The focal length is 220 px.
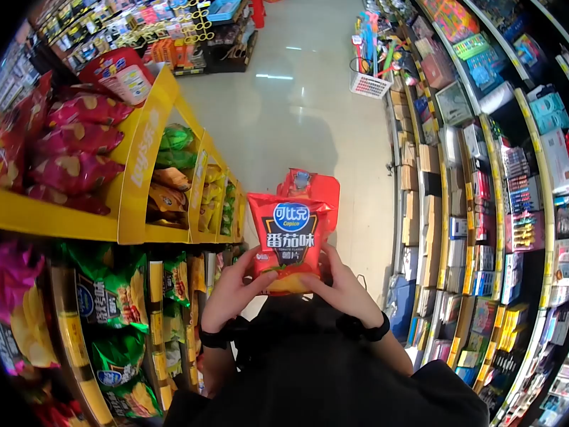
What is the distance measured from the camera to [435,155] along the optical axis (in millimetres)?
1206

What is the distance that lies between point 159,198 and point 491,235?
4.630ft

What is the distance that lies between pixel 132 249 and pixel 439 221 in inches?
61.09

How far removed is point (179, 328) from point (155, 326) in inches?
6.35

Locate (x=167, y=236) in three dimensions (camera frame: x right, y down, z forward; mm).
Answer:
(-276, 55, 461)

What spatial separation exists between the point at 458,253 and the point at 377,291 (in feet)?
2.56

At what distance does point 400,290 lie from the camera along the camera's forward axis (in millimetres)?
1325

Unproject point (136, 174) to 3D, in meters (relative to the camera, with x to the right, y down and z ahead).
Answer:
(-0.262, -0.067, 0.316)

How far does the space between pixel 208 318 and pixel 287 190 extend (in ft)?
2.60

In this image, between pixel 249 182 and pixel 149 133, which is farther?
pixel 249 182

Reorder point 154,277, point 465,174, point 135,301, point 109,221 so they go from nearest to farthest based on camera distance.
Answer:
point 135,301
point 109,221
point 154,277
point 465,174

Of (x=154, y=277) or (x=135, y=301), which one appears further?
(x=154, y=277)

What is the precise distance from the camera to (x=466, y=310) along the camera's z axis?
0.72m

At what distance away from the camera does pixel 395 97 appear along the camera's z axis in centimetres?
160.0

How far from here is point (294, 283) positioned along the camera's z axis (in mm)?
346

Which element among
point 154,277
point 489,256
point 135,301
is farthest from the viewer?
point 489,256

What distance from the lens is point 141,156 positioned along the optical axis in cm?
32.3

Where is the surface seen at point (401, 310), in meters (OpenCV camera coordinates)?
(0.832, 0.710, 1.305)

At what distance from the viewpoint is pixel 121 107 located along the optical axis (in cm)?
33.2

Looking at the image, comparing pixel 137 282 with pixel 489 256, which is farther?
pixel 489 256

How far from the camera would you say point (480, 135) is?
0.78 metres

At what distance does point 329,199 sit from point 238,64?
1.55 meters

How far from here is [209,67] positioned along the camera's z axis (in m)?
1.65
